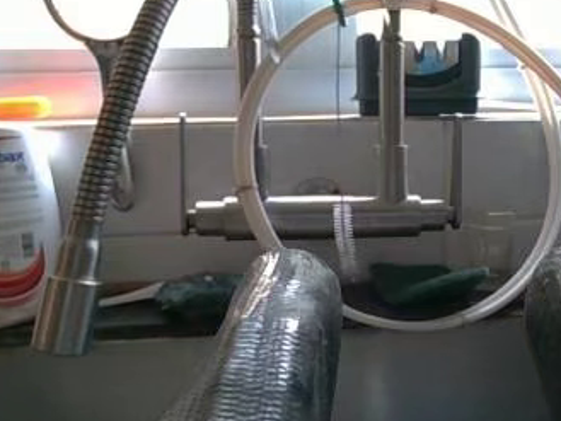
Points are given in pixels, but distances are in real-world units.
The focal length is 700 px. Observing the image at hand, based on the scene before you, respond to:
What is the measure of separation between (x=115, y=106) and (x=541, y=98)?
30.9 centimetres

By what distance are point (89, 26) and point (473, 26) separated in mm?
261

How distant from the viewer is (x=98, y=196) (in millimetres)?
308

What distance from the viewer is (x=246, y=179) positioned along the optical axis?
439 mm

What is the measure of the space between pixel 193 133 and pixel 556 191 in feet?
0.871

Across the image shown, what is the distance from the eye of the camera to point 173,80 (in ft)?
1.795

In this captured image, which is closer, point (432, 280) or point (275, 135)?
point (432, 280)

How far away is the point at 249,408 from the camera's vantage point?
0.209ft

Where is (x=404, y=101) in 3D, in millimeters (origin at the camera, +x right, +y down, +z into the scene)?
(93, -80, 495)

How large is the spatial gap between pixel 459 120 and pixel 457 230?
8.2 centimetres

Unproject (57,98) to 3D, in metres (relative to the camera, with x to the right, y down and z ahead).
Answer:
(-0.159, -0.081, 0.524)

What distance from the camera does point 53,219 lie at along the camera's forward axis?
19.07 inches

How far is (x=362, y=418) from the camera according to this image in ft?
1.514

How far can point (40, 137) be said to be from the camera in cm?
48.7

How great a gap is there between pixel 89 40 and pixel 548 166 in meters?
0.341

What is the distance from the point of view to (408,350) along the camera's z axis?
456 millimetres

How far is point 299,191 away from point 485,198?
0.448 ft

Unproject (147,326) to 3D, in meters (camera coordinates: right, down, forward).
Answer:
(-0.084, 0.076, 0.453)

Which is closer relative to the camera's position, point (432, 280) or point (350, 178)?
point (432, 280)

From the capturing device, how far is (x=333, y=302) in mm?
93
